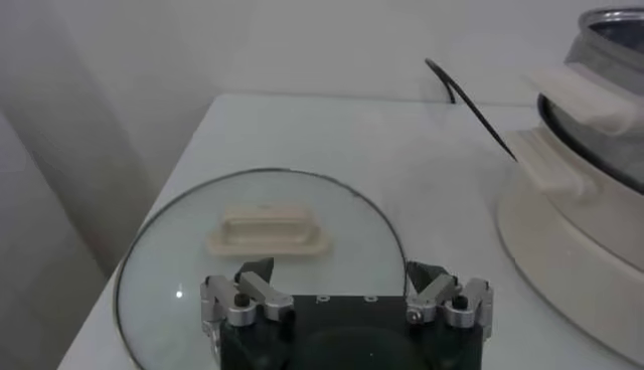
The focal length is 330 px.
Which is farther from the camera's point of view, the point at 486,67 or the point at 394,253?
the point at 486,67

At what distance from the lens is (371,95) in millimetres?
630

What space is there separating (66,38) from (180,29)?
0.194 meters

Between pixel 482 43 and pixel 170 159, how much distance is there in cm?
65.0

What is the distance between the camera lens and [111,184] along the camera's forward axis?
2.480 ft

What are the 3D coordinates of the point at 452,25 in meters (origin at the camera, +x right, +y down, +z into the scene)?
(0.214, -0.268, 0.548)

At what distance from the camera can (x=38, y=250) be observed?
57.6 cm

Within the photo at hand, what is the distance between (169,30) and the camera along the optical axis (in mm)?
548

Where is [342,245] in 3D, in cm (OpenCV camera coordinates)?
(2.1, 6.4, 36.0)

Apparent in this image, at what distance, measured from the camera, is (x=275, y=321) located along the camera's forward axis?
0.140 m

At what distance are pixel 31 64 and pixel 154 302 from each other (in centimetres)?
55.8

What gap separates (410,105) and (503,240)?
328mm

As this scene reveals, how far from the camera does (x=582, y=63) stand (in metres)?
0.263

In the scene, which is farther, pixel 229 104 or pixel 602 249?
pixel 229 104

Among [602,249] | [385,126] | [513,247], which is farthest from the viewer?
[385,126]

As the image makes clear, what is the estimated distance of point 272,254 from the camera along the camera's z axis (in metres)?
0.342

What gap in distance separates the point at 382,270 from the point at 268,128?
0.307 metres

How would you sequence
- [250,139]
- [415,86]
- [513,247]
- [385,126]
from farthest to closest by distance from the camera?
[415,86], [385,126], [250,139], [513,247]

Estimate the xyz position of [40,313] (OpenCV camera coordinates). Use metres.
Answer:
(-0.510, 0.228, 0.591)

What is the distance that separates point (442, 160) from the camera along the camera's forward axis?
19.55 inches

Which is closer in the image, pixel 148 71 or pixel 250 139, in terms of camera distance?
pixel 250 139

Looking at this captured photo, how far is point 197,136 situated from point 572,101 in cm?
46.5

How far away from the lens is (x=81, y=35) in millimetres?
549
